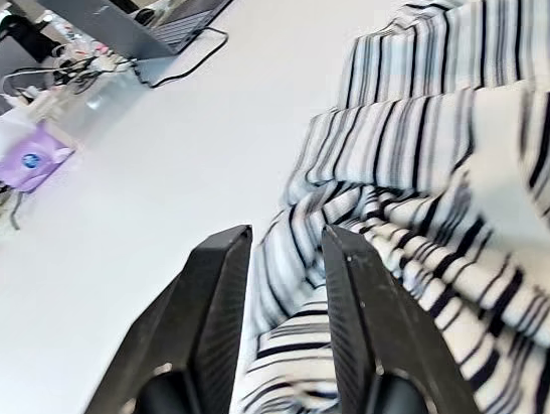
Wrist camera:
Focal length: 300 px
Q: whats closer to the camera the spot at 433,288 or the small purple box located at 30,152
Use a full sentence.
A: Of the spot at 433,288 and the small purple box located at 30,152, the lower depth value goes to the spot at 433,288.
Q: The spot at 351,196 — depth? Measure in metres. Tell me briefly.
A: The spot at 351,196 sits 0.182m from the camera.
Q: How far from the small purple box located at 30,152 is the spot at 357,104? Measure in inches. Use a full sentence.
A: Measured point to point, the spot at 357,104 and the small purple box located at 30,152 are 23.1in apart.
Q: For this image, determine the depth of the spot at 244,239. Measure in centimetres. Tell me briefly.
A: Measured from the camera, the spot at 244,239 is 8.8cm away.
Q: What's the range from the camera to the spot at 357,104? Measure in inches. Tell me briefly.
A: The depth of the spot at 357,104 is 9.5in.
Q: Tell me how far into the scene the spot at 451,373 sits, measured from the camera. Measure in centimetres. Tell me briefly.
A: The spot at 451,373 lies at roughly 5.1cm from the camera.
